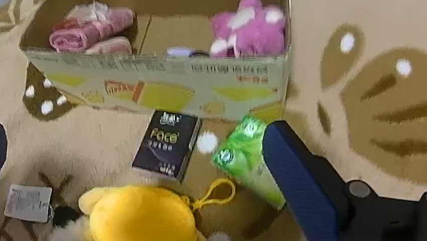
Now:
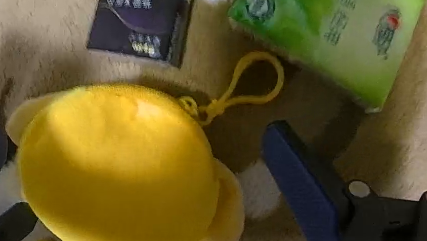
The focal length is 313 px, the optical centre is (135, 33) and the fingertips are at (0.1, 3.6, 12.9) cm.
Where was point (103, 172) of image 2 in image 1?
[139, 225]
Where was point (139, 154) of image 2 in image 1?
[158, 219]
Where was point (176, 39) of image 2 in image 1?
[182, 167]
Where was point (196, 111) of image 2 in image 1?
[188, 203]
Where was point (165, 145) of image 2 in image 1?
[172, 216]
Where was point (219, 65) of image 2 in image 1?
[202, 183]
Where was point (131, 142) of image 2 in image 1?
[155, 213]
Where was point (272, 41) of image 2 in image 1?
[231, 173]
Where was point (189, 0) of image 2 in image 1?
[191, 149]
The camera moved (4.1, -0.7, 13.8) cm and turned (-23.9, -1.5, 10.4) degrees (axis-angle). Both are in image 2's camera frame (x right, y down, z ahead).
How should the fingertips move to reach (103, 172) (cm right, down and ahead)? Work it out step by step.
Match in image 1: (139, 225)
Lens distortion: too large to triangulate
Depth by eye ≈ 11.3 cm
Right of the camera ≈ -1.2 cm
Down from the camera ≈ 5.4 cm
Offset = (right, down, depth) − fingertips = (-1.2, 5.4, 11.3) − (0.1, 3.6, 12.9) = (-1.3, 1.8, -1.6) cm
Between the fingers? maybe
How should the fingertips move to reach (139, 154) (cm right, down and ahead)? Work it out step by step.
Match in image 1: (158, 219)
Lens distortion: too large to triangulate
Depth by eye ≈ 11.7 cm
Right of the camera ≈ 0.2 cm
Down from the camera ≈ 4.8 cm
Offset = (right, down, depth) − fingertips = (0.2, 4.8, 11.7) − (0.1, 3.6, 12.9) = (0.1, 1.2, -1.2) cm
Between the fingers? yes
